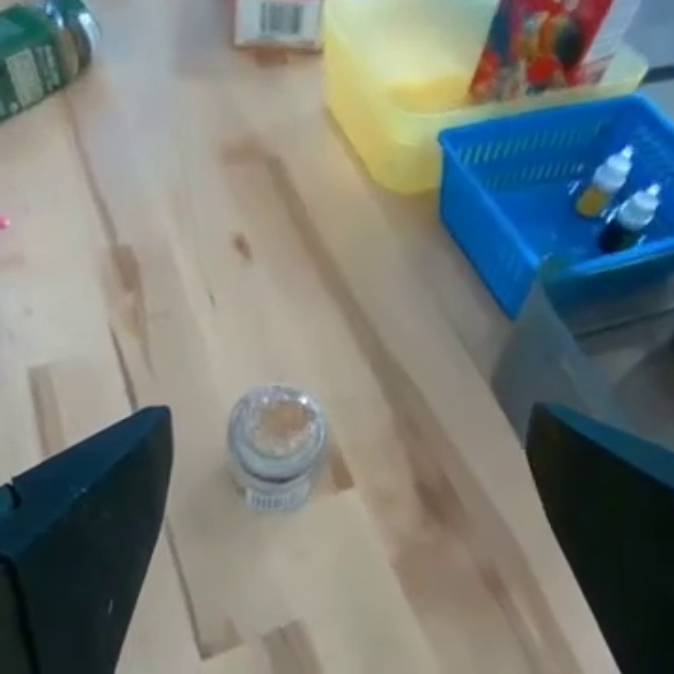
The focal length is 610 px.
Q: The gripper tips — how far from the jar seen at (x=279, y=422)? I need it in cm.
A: 12.9 cm
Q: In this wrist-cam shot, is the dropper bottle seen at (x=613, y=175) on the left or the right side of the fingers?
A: Right
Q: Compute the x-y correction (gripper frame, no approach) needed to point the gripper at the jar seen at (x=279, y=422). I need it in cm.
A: Left 2.1 cm, then down 5.9 cm
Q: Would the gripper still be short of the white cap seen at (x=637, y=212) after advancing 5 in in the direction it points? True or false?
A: True
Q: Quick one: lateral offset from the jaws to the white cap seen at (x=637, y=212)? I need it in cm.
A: Right 18.1 cm
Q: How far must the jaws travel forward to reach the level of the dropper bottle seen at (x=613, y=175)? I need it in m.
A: 0.282 m
